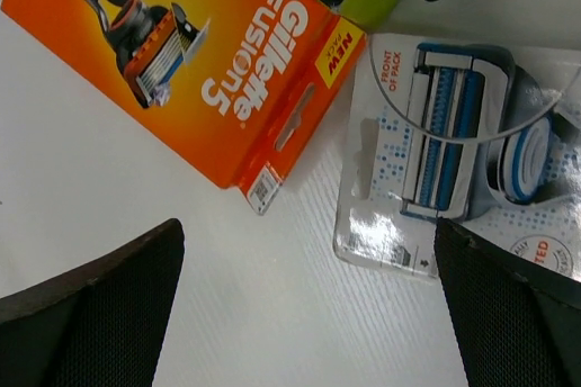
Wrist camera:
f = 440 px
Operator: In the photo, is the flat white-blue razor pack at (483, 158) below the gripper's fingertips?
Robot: No.
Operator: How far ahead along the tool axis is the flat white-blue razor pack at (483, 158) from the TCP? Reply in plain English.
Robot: 1.4 in from the fingertips.
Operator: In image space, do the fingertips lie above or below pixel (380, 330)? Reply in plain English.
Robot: In the image, the fingertips are above pixel (380, 330).
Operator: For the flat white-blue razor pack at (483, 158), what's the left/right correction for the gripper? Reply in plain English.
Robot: Best guess: 2.8 in right.
